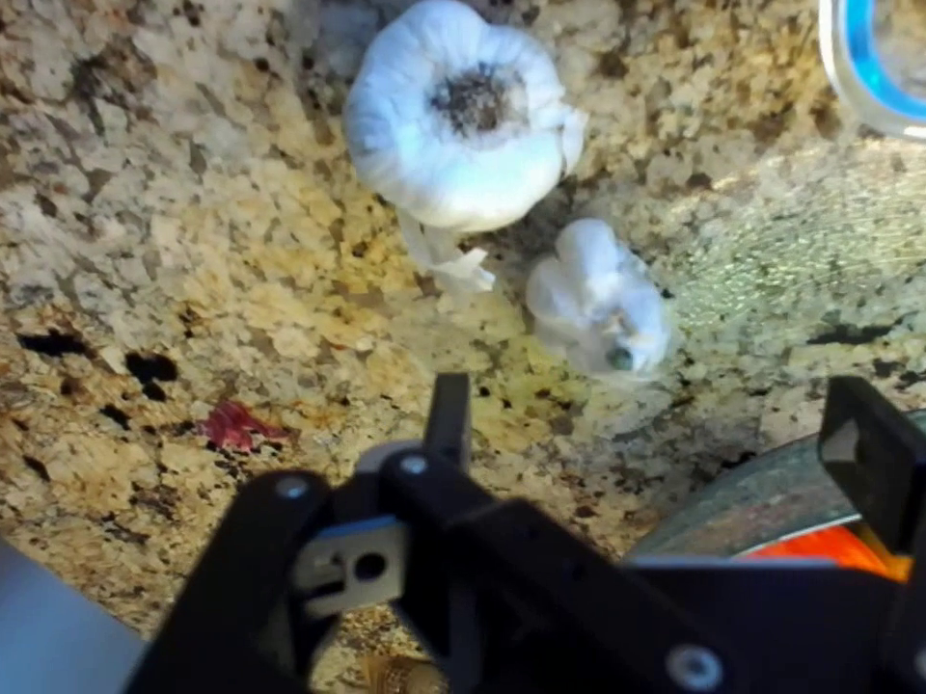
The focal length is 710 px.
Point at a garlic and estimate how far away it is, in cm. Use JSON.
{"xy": [465, 131], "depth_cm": 18.2}
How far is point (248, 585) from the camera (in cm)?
8.9
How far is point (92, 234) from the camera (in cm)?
26.3
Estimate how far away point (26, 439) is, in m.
0.34
